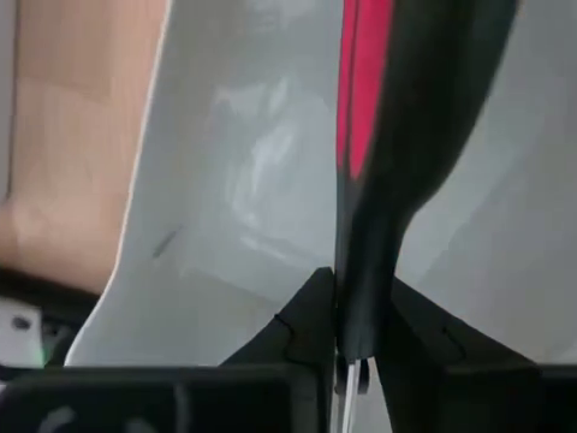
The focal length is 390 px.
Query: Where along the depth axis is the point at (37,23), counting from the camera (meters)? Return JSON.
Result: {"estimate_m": 0.162}
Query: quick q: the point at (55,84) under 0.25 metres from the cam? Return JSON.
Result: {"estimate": true}
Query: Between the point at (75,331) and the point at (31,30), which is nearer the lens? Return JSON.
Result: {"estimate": "point at (31,30)"}
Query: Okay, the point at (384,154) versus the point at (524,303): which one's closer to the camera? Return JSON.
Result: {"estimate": "point at (384,154)"}
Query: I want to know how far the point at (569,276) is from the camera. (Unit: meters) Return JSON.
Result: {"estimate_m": 0.183}
